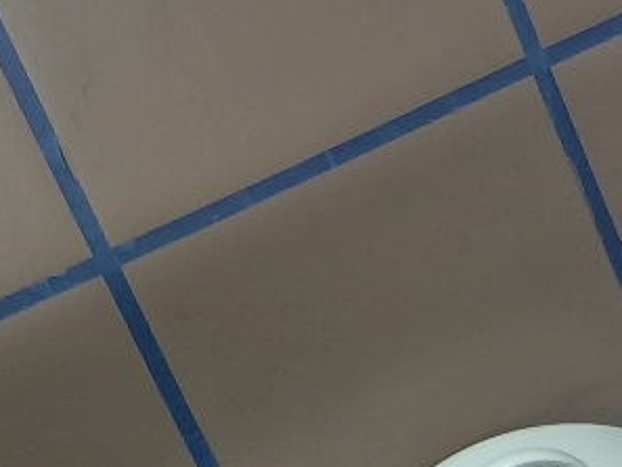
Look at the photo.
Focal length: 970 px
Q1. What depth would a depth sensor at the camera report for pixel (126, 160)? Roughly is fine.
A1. 47 centimetres

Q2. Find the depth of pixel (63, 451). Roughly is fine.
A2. 49 centimetres

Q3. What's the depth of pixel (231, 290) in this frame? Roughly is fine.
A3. 49 centimetres

